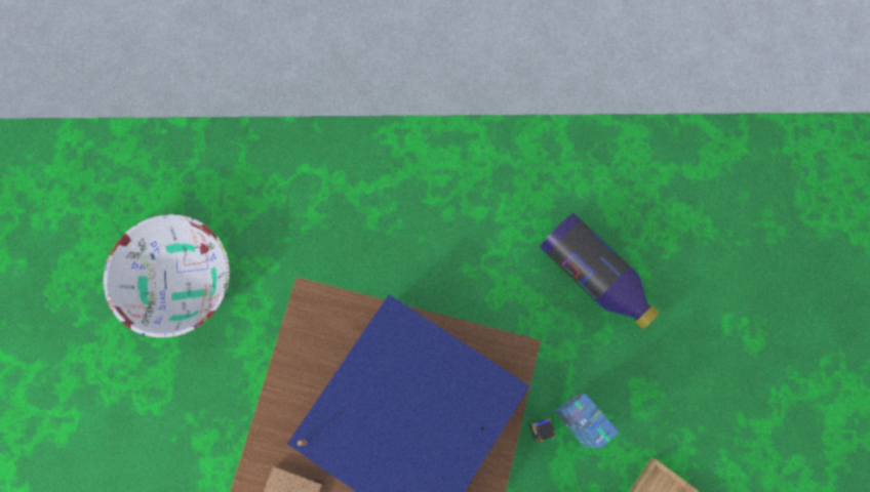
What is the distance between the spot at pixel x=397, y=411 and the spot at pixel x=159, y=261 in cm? 39.0
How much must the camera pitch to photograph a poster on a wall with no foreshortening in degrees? 77
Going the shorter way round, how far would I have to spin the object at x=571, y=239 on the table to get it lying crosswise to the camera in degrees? 46
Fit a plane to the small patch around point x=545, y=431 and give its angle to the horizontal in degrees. 0
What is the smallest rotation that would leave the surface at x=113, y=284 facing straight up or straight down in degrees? 72
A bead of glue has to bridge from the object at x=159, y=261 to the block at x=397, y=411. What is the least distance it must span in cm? 17.3
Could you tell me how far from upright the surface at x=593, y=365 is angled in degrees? 90
